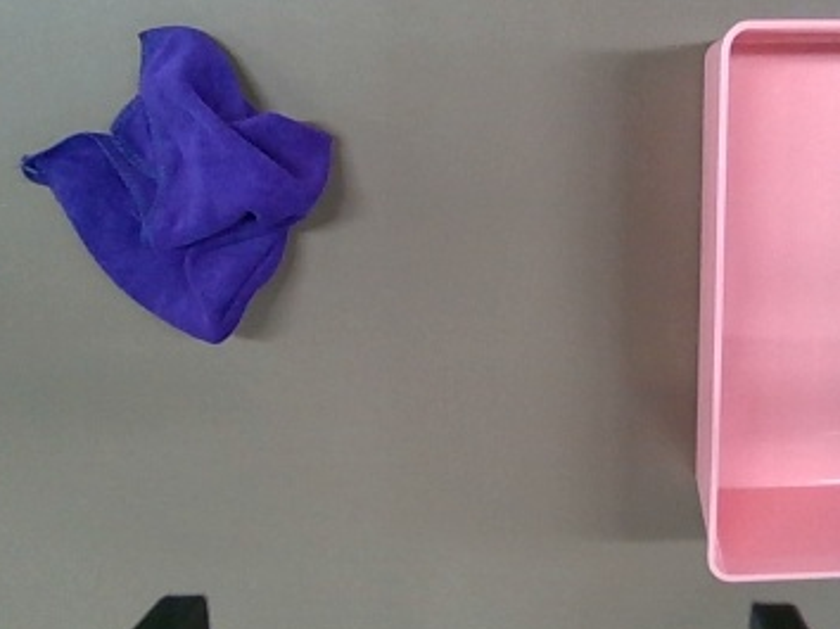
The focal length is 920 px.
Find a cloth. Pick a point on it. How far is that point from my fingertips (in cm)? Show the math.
Where the fingertips would meet: at (488, 620), depth ≈ 16.4 cm
Cloth: at (186, 207), depth ≈ 54.2 cm
Ahead = object depth − fingertip depth = 54.2 − 16.4 = 37.8 cm
Right of the fingertips ≈ -20.4 cm
Down from the fingertips ≈ -10.6 cm
Straight-line distance = √(ahead² + right² + down²) = √(37.8² + (-20.4)² + (-10.6)²) = 44.2 cm
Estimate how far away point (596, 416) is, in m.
0.627
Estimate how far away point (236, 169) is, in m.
0.530
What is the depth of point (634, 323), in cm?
61.0
